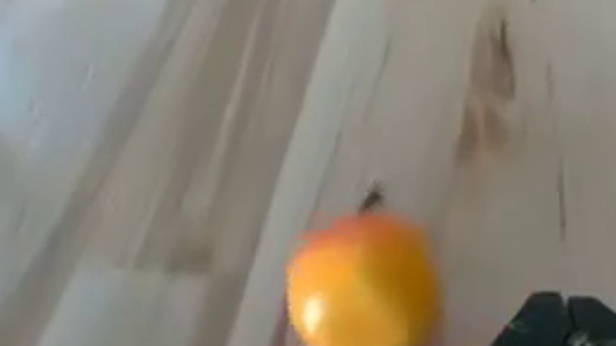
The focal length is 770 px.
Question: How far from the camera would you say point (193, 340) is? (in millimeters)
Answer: 179 mm

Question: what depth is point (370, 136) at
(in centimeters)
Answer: 20.3 cm

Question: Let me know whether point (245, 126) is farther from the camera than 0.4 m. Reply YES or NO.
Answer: NO

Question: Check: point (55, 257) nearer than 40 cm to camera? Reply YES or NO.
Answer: YES

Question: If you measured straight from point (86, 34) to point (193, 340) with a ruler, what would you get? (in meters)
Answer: 0.115 m

